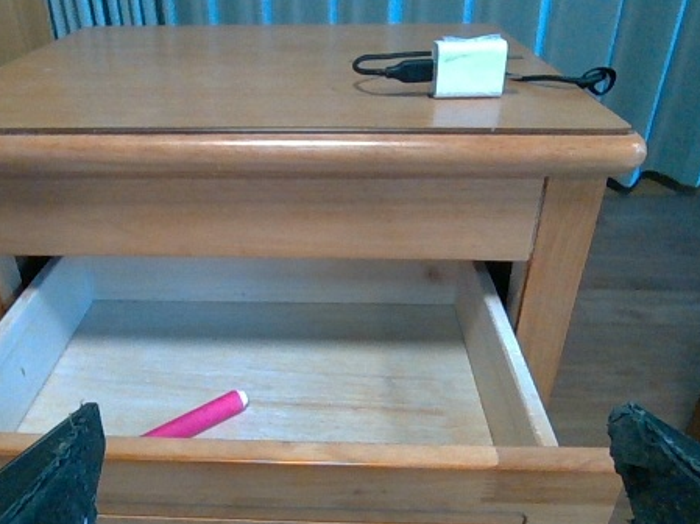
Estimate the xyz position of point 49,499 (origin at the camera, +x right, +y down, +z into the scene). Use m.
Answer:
(-0.040, 0.031, 0.077)

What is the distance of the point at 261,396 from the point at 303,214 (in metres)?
0.149

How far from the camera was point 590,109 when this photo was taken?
0.419 metres

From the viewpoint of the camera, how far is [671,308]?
109.7cm

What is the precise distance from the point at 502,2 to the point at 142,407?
1272mm

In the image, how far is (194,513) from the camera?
29.1 centimetres

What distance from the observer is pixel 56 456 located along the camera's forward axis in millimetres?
81

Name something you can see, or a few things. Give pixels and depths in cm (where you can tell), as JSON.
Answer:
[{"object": "drawer", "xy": [265, 523], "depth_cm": 29.5}, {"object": "wooden cabinet", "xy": [250, 94]}, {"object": "white charger block", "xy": [470, 64], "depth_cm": 42.6}, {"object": "pink marker", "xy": [197, 415], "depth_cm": 42.2}]

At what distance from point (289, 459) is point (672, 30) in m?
1.449

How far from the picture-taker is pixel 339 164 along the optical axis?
0.375 metres

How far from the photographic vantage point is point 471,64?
42.6 cm

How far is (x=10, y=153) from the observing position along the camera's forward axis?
36.5 cm

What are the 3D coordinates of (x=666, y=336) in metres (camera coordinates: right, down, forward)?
(0.501, 0.119, 1.024)

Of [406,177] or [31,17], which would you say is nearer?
[406,177]

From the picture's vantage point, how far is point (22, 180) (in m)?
0.386

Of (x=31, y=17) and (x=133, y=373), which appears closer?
(x=133, y=373)

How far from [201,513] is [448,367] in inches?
10.03

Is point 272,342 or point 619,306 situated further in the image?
point 619,306
